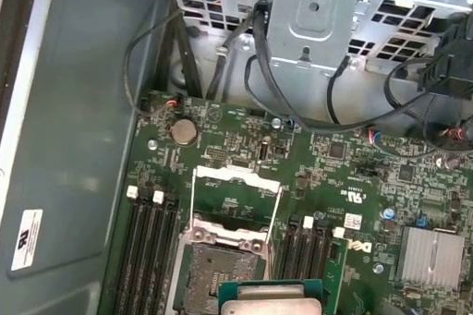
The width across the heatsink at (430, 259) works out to 47 mm.
